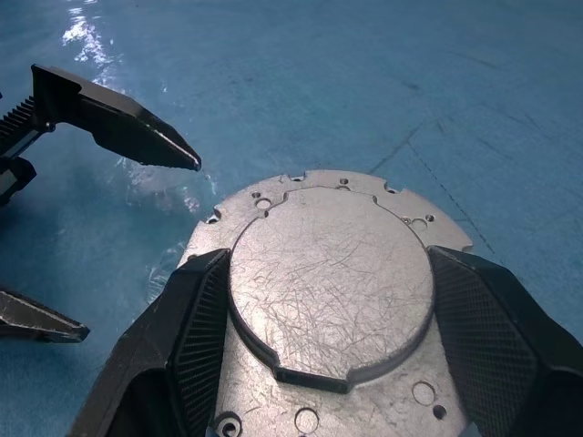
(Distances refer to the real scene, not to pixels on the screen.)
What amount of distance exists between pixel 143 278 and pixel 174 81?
0.474 feet

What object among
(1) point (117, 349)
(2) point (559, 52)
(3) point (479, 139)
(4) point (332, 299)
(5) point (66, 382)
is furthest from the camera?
(2) point (559, 52)

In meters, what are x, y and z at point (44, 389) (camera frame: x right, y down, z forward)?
(-0.082, 0.057, 0.121)

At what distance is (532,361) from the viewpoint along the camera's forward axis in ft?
0.198

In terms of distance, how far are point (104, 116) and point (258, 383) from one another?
0.119 metres

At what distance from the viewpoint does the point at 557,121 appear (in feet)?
0.692

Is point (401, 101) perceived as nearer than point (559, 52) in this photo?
Yes

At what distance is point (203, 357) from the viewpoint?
0.245 feet

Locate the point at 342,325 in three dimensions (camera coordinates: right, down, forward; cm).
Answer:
(1.3, 2.5, 8.5)

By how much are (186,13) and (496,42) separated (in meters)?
0.243

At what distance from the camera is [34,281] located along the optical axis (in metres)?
0.146

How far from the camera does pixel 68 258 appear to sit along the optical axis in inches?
6.02

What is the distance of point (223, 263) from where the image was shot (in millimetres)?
95

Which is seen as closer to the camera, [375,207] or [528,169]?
[375,207]

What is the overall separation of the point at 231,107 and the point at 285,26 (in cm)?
10.8

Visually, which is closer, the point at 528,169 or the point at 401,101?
the point at 528,169

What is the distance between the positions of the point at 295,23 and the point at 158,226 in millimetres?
208

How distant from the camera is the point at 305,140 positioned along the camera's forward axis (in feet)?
0.652

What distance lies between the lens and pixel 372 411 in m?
0.077

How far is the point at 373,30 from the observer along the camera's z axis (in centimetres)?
27.6

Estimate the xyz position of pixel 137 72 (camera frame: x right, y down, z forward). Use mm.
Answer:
(-101, -100, 241)

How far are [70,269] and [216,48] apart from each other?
185mm

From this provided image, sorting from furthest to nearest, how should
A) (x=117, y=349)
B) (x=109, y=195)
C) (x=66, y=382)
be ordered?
1. (x=109, y=195)
2. (x=66, y=382)
3. (x=117, y=349)
